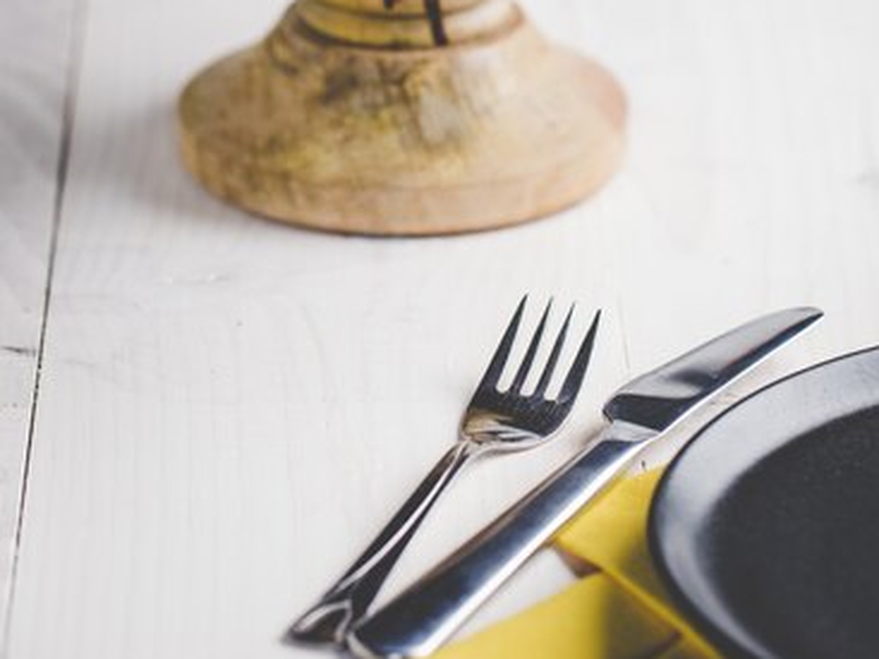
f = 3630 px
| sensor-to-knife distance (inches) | 39.3 |
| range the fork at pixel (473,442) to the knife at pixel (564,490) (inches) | 2.0 |
